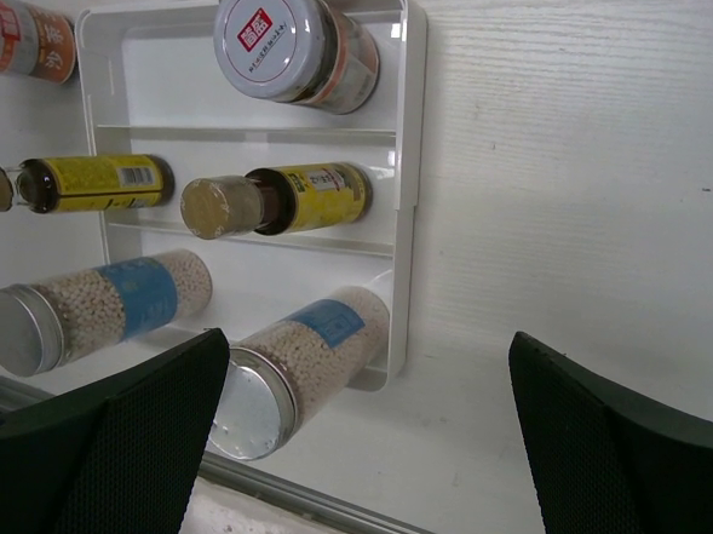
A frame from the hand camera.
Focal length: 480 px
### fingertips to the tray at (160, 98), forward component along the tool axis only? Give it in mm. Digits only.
286

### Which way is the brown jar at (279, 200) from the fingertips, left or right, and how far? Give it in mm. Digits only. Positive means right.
-51

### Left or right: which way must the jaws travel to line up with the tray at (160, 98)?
left

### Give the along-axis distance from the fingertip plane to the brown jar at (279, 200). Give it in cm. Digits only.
11.0

